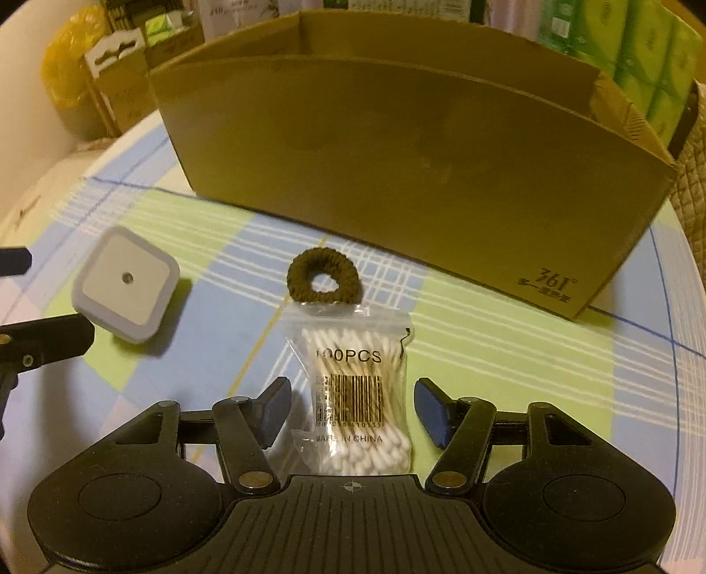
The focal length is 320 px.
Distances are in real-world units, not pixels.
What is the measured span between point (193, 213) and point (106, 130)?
1373mm

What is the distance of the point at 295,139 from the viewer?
0.571 feet

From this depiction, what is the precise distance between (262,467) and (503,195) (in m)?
0.153

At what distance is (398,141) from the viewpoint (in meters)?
0.148

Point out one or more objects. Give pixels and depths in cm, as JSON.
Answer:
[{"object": "cardboard box", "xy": [397, 176], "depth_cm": 16.7}, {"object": "cotton swab bag", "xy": [355, 397], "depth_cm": 14.7}]

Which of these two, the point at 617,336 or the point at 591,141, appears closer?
the point at 591,141

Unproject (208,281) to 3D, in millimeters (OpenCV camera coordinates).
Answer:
(-101, -17, 217)

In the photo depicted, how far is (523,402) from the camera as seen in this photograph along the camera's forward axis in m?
0.164

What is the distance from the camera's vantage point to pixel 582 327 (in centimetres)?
18.7

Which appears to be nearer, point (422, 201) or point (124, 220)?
point (422, 201)

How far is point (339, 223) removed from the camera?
0.221 meters

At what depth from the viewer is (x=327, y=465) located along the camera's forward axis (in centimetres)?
13.4

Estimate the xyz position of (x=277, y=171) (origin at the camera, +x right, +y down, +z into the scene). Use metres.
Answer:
(-0.050, -0.089, 0.204)

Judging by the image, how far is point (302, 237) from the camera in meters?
0.236

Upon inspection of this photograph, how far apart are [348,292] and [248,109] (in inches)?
5.08

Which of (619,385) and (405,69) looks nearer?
(405,69)

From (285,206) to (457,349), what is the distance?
0.154 m

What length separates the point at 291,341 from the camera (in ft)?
0.614
